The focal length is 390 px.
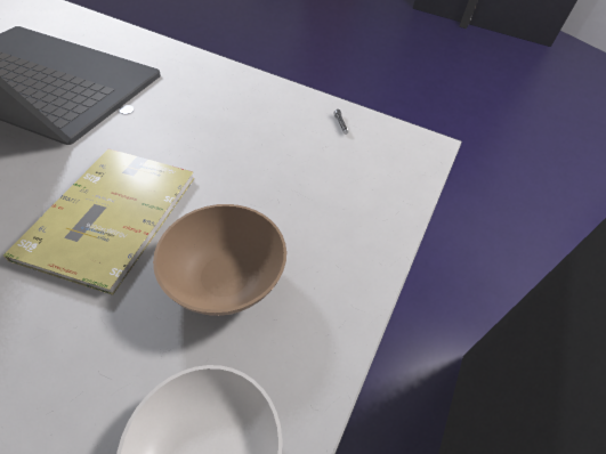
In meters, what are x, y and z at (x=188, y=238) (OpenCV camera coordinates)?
(-0.125, 0.013, 0.428)

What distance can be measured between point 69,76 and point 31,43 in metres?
0.140

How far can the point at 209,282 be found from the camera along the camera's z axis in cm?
41.9

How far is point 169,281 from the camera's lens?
0.390 meters

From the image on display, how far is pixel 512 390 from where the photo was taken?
0.660 metres

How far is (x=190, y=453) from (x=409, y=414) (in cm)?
75.9

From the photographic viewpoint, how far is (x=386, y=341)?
105.3cm

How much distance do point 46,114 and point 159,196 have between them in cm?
24.3

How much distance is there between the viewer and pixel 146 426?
32.1 centimetres

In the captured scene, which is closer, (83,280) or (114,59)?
(83,280)

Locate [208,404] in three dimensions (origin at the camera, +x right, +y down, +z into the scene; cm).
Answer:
(-8.2, 15.4, 34.4)

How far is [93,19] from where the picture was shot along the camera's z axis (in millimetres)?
773

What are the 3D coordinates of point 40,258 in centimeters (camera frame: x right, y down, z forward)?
(-27.6, 3.3, 41.3)

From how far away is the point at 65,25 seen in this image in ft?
2.461

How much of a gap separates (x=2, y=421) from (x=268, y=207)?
324 millimetres

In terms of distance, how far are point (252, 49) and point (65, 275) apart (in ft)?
6.054

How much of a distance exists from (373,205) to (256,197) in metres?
0.154

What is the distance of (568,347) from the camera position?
54.5 cm

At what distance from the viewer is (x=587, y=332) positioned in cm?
51.6
